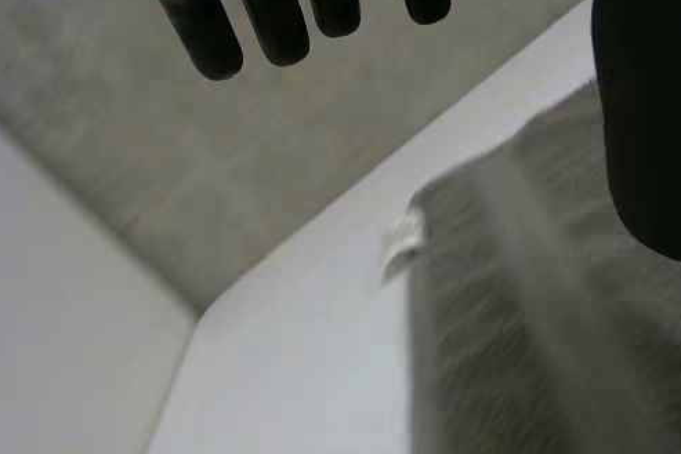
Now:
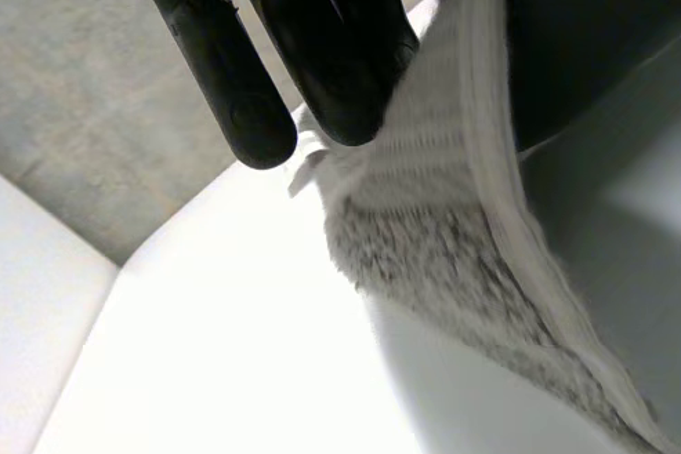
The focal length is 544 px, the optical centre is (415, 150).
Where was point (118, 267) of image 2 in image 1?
[199, 314]
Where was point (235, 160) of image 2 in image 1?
[304, 224]
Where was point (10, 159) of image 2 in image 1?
[115, 214]
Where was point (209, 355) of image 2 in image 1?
[290, 423]
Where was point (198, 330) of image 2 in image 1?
[278, 397]
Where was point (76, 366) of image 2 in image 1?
[165, 412]
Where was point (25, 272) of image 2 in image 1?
[125, 323]
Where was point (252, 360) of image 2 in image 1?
[329, 435]
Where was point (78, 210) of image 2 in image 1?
[166, 264]
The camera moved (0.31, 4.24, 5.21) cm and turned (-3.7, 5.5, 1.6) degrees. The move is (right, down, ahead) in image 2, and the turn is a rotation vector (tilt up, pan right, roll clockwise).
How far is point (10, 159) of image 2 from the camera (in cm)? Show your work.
Match in image 1: (115, 214)
Lens distortion: small
Without the rotation = (115, 214) rotated by (3.7, -5.5, -1.6) degrees = (47, 191)
Parallax in x = 47 - 10 = 37 px
Pixels from centre = 47 - 415 = -368 px
Depth = (focal length · move right - pixels from centre · move ahead) / parallax = (544 · 0.31 - (-368) · 5.21) / 37 = (168.64 - (-1917.28)) / 37 = 2085.92 / 37 = 56.4 cm
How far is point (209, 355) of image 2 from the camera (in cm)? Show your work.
Match in image 1: (290, 423)
Lens distortion: small
Without the rotation = (290, 423) rotated by (3.7, -5.5, -1.6) degrees = (246, 391)
Parallax in x = 246 - 209 = 37 px
Pixels from centre = 246 - 415 = -169 px
Depth = (focal length · move right - pixels from centre · move ahead) / parallax = (544 · 0.31 - (-169) · 5.21) / 37 = (168.64 - (-880.49)) / 37 = 1049.13 / 37 = 28.4 cm
